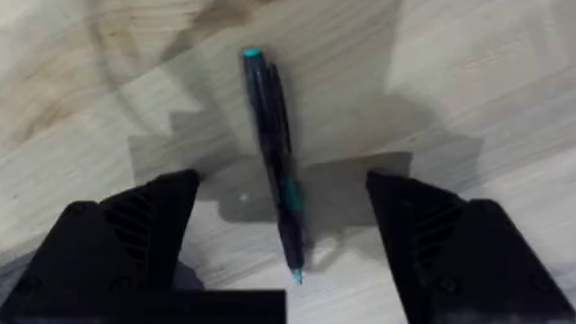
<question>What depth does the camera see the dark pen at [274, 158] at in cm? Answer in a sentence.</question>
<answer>I'd estimate 19.2 centimeters.</answer>
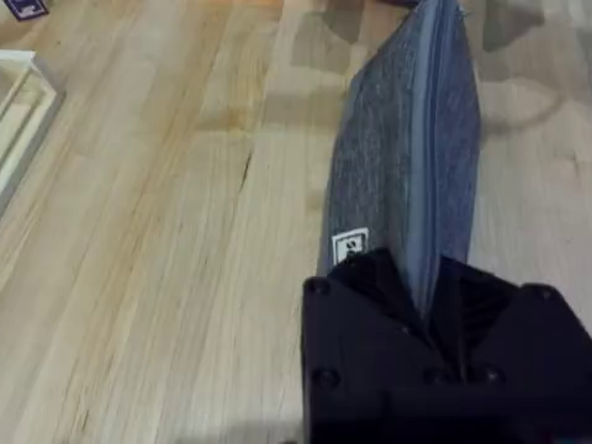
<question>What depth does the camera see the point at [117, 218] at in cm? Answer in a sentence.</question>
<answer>I'd estimate 29.7 centimeters.</answer>
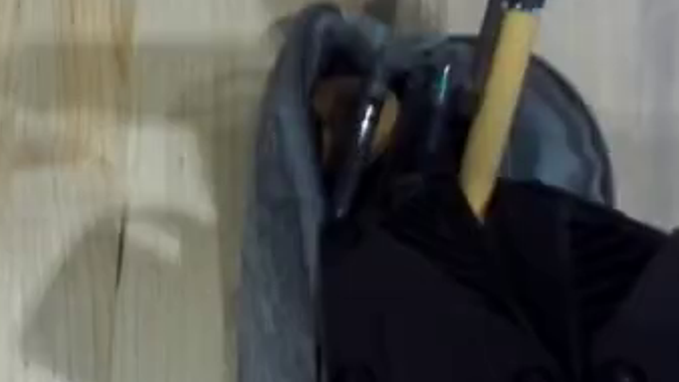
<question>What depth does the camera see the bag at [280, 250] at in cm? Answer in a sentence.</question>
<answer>I'd estimate 21.1 centimeters.</answer>
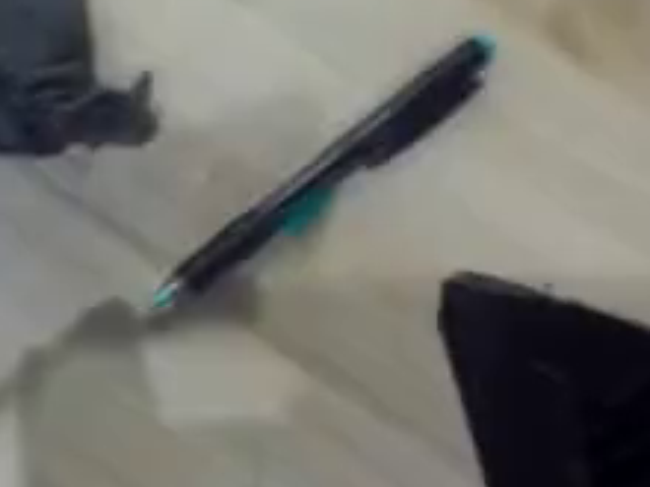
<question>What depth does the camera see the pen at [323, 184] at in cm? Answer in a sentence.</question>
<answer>I'd estimate 35.4 centimeters.</answer>
